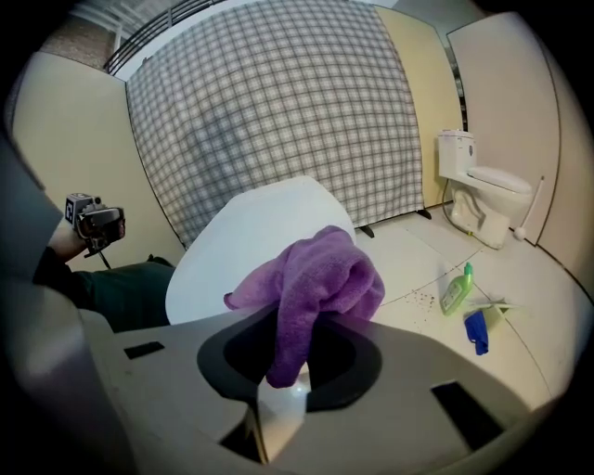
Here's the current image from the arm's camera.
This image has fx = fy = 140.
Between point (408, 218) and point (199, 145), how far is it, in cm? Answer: Approximately 156.5 cm
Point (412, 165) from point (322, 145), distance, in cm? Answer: Approximately 68.1 cm
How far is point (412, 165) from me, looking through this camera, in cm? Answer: Approximately 76.1 cm
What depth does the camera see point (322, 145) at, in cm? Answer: Approximately 69.9 cm
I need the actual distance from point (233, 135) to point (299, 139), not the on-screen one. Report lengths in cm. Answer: Approximately 36.2 cm
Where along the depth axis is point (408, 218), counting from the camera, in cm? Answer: Approximately 95.5 cm
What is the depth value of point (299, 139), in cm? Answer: Approximately 67.6 cm
